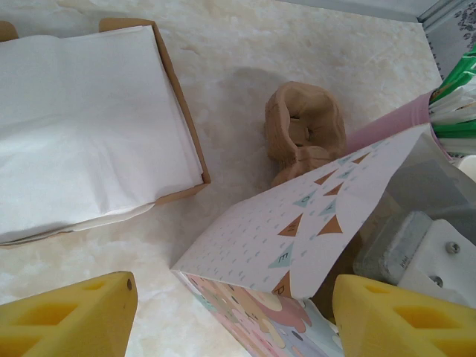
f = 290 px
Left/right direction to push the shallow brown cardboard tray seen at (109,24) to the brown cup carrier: right.
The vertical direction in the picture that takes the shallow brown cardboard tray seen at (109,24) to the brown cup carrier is down.
